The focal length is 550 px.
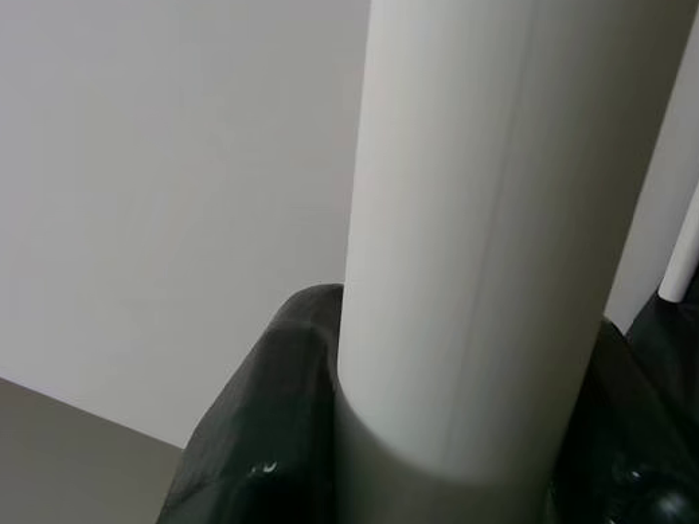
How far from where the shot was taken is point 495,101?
0.05 m

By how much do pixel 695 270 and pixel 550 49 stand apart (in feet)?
2.08

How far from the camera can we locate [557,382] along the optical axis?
59 mm

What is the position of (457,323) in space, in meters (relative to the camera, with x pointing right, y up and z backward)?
(0.011, -0.006, -0.056)

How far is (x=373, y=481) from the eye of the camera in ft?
0.21

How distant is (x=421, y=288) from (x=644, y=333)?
0.65 m

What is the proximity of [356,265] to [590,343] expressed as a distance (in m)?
0.03

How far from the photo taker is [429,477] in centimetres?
6.1

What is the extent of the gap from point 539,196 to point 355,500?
0.136ft

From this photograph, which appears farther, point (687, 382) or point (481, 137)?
point (687, 382)

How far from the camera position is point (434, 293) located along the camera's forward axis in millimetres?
56

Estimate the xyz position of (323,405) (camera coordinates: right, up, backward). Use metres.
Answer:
(-0.003, -0.016, -0.062)

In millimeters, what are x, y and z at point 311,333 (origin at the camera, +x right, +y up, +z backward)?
(-5, -9, -70)

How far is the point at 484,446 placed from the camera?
0.06 m

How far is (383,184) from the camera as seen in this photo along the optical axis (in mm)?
58

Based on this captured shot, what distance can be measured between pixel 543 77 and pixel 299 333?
0.04m

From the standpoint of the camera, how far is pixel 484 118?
0.176 feet

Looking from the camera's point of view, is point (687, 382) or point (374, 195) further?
point (687, 382)

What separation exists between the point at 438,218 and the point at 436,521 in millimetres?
36

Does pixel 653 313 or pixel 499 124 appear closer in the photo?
pixel 499 124

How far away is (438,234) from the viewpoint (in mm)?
55
